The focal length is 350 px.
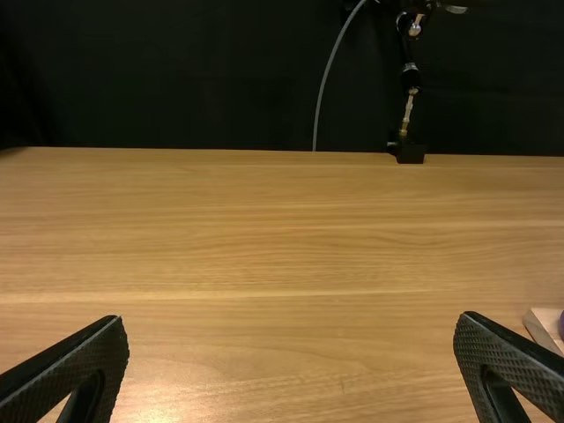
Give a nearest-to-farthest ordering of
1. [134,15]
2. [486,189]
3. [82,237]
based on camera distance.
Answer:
[82,237]
[486,189]
[134,15]

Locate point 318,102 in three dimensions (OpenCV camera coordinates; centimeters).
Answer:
(6.5, -20.7, 66.4)

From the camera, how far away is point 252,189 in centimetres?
48.0

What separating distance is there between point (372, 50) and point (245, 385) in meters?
0.60

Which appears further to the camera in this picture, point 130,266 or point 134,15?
point 134,15

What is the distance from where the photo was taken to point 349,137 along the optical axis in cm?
71.0

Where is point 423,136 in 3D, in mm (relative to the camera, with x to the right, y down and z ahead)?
(294, -156, 729)

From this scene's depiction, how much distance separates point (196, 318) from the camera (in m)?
0.28

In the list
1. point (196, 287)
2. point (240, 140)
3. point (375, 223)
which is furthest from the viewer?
point (240, 140)

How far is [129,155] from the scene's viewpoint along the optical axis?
56.3 centimetres

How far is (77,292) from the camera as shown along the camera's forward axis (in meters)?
0.30

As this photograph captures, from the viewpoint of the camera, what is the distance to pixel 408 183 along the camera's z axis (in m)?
0.52

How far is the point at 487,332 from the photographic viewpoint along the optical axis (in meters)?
0.07

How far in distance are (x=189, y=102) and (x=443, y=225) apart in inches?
19.31

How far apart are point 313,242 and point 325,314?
101mm

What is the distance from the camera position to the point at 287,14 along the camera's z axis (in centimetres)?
58.9

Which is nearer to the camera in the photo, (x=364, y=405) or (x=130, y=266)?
(x=364, y=405)

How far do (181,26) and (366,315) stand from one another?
1.816ft

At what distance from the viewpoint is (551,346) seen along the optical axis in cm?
25.7

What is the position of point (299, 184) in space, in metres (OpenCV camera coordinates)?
(0.020, -0.036, 0.500)

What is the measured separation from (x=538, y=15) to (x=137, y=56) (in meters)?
0.73

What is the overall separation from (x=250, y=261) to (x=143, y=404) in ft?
0.52
